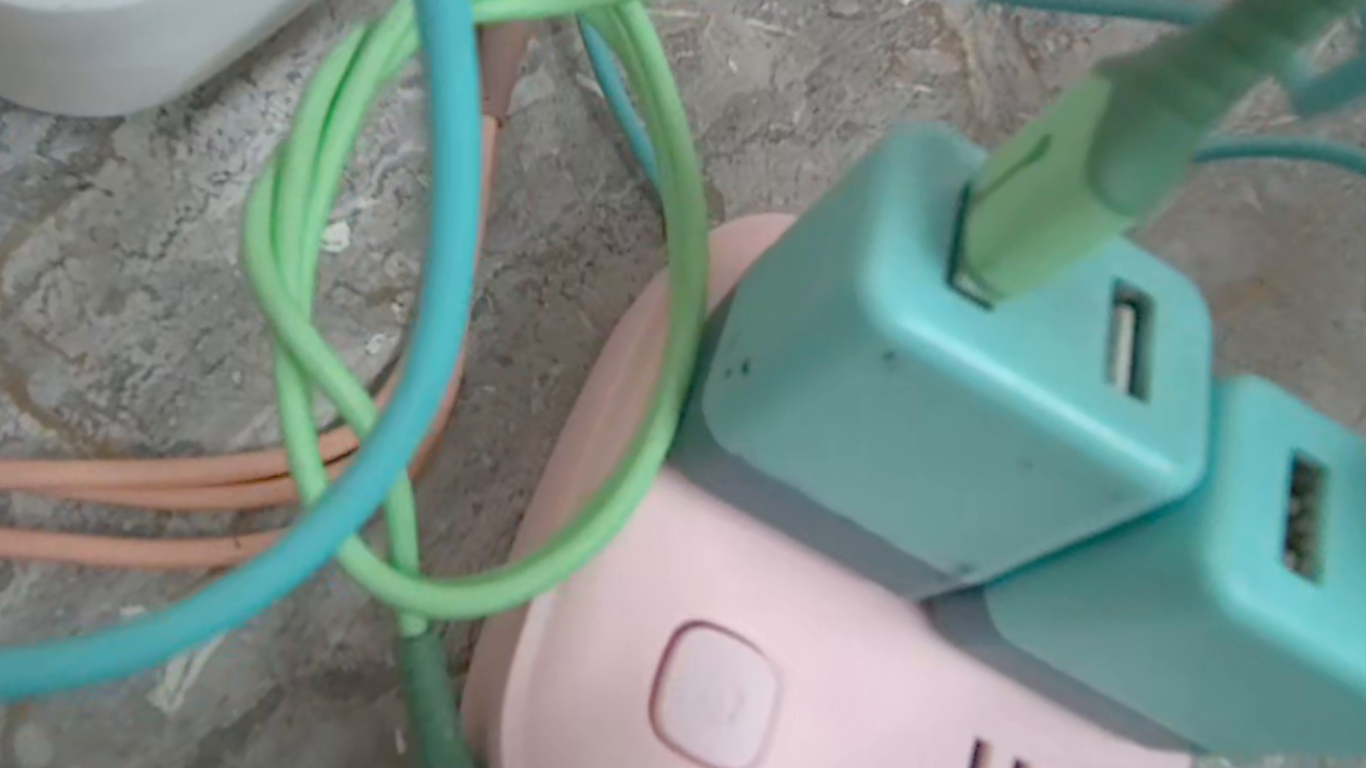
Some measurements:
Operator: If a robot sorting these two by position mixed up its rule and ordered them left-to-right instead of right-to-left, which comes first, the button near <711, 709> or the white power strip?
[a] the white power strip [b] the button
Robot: a
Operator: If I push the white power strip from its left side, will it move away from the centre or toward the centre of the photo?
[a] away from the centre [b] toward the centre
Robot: b
